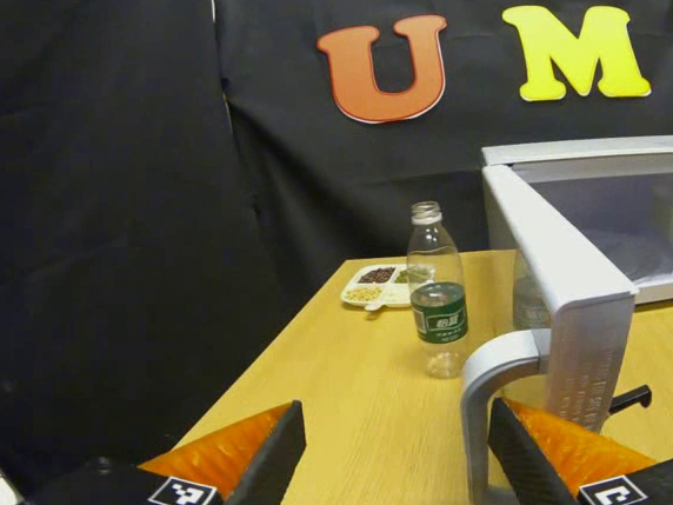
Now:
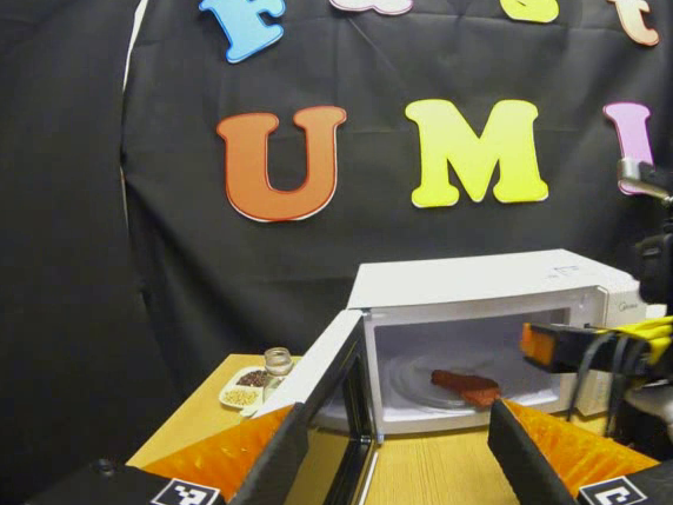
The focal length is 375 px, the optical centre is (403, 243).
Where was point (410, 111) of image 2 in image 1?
[507, 15]
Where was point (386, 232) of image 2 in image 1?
[498, 127]
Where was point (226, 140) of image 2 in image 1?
[328, 54]
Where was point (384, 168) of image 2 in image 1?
[489, 68]
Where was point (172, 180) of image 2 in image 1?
[277, 97]
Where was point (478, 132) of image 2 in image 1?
[575, 33]
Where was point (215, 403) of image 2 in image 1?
[336, 304]
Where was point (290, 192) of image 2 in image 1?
[399, 93]
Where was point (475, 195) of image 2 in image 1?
[581, 90]
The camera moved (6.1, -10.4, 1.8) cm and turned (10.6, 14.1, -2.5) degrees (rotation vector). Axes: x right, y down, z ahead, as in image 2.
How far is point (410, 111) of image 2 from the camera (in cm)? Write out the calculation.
In image 1: (507, 15)
Lens distortion: too large to triangulate
Estimated depth ≈ 86.0 cm
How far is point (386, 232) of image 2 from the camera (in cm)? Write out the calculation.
In image 1: (498, 127)
Lens distortion: too large to triangulate
Estimated depth ≈ 86.7 cm
